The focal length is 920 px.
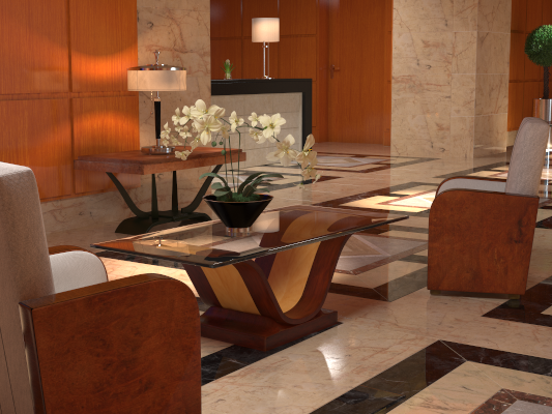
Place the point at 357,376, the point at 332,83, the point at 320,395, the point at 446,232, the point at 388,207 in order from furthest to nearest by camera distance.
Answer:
the point at 332,83 → the point at 388,207 → the point at 446,232 → the point at 357,376 → the point at 320,395

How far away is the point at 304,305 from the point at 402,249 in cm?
215

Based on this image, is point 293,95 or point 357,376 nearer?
point 357,376

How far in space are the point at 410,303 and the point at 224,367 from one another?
1.45m

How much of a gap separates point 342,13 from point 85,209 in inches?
379

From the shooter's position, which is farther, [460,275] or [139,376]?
[460,275]

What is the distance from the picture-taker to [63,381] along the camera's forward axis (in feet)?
8.70

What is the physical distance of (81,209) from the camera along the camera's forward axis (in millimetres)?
7353

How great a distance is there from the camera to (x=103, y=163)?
679 centimetres

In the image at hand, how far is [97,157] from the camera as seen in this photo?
6.85 metres

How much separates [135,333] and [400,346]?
5.67ft

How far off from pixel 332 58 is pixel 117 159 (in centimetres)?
996

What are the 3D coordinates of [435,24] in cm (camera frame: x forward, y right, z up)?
(1329, 229, 263)

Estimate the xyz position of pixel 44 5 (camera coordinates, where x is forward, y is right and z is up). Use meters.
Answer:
(6.80, -1.74, 1.51)

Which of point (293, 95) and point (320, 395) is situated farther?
point (293, 95)

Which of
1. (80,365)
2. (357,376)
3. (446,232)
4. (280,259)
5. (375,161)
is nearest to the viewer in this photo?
(80,365)

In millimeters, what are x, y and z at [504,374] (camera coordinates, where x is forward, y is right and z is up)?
(3805, 934, -684)

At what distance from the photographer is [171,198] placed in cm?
828

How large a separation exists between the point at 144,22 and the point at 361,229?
4.08 m

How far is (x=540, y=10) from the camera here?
1606cm

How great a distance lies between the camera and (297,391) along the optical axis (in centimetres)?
357

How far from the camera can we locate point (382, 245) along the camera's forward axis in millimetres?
6588

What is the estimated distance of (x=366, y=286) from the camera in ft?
17.5
